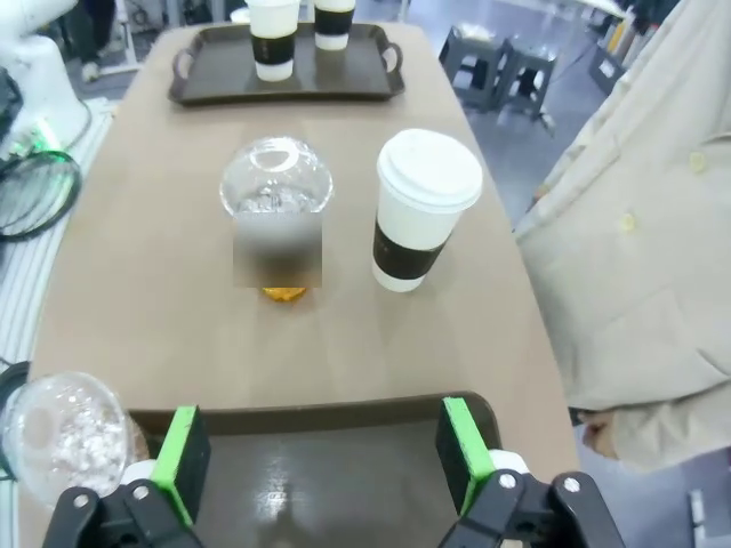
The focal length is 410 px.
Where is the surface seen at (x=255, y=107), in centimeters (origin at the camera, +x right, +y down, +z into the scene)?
(-17.3, -27.7, 59.4)

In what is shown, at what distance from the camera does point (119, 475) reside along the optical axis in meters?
0.186

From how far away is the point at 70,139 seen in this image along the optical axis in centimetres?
69.6

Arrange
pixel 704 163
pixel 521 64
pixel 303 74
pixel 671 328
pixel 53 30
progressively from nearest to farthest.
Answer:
pixel 704 163 < pixel 671 328 < pixel 303 74 < pixel 521 64 < pixel 53 30

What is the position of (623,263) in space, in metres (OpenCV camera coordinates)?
(0.295, -0.024, 0.412)

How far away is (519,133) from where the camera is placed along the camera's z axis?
6.884 feet

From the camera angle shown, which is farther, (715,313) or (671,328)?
(671,328)

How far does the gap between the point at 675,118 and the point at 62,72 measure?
1021 mm

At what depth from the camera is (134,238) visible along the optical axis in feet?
1.470

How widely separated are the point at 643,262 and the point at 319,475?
0.400 metres

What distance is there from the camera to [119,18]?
1739 millimetres

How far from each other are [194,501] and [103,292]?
0.403 metres

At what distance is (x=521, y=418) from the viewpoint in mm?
389

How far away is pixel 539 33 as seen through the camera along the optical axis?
3.091 meters

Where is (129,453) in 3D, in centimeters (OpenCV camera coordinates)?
(-13.7, 9.9, 20.0)

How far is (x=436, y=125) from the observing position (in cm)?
61.8

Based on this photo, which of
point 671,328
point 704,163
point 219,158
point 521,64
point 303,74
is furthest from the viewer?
point 521,64

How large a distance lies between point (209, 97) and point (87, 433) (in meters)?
0.533

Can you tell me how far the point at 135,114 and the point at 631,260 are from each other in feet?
2.438

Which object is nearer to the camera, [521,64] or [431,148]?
[431,148]

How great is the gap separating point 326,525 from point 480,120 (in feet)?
7.218

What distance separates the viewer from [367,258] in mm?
468

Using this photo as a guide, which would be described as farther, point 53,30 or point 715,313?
point 53,30
